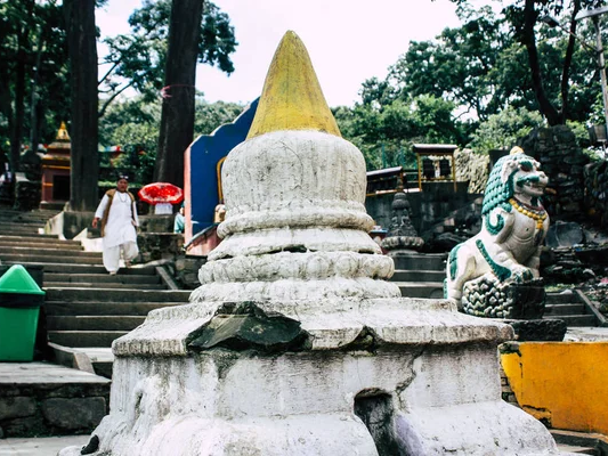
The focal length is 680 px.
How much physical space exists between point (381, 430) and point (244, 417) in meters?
0.55

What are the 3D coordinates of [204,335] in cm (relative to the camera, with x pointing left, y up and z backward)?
(33, -36, -225)

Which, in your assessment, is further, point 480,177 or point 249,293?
point 480,177

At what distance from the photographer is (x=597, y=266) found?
15799mm

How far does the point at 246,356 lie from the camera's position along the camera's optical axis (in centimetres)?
217

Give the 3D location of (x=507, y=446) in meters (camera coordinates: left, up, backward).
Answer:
(-0.72, -0.78, -2.42)

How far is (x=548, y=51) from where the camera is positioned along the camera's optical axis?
34352 mm

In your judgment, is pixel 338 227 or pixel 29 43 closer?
pixel 338 227

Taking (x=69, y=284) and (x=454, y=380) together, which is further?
(x=69, y=284)

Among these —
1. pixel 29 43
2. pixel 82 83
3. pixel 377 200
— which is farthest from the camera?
pixel 29 43

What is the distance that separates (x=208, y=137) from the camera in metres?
14.3

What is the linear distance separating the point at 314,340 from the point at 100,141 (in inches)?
1624

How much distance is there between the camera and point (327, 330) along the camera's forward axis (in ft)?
7.27

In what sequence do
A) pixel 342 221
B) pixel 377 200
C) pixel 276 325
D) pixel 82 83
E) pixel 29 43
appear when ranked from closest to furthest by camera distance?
1. pixel 276 325
2. pixel 342 221
3. pixel 82 83
4. pixel 377 200
5. pixel 29 43

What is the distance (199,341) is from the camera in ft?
7.27

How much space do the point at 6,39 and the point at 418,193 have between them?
737 inches

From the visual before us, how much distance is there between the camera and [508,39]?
35.3 meters

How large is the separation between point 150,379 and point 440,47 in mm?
37396

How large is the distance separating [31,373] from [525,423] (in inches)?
158

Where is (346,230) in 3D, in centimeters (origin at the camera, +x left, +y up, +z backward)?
(-17, -1, -280)

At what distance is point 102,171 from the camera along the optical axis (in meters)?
28.3

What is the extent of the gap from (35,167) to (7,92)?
18.2ft

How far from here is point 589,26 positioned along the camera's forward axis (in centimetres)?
3481
